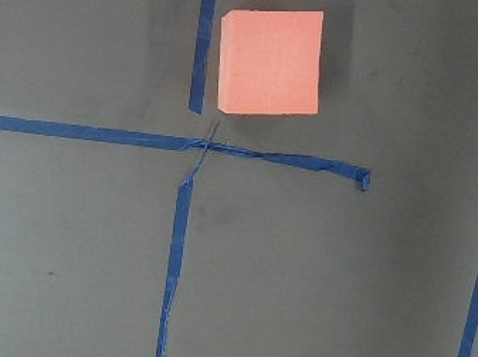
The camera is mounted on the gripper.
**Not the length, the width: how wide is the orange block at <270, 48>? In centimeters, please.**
About 6 cm, judging by the image.

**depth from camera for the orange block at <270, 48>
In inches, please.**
Close to 16 in.

